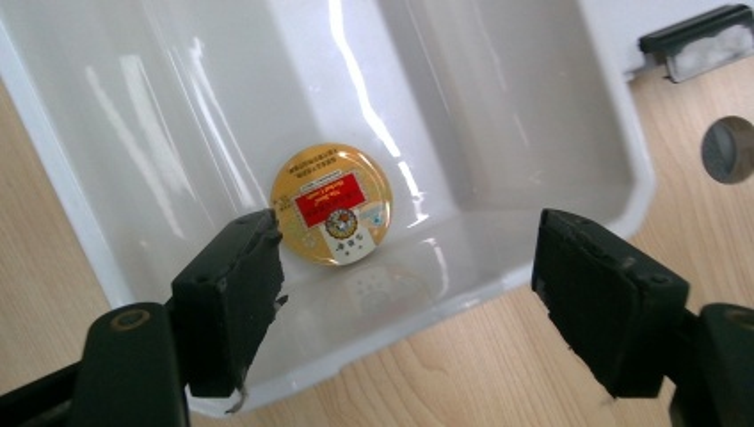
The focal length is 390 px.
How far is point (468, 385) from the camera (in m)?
0.262
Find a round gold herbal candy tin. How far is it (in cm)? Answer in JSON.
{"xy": [331, 189], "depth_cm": 22.3}
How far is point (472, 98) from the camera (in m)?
0.249
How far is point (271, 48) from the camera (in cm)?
23.7
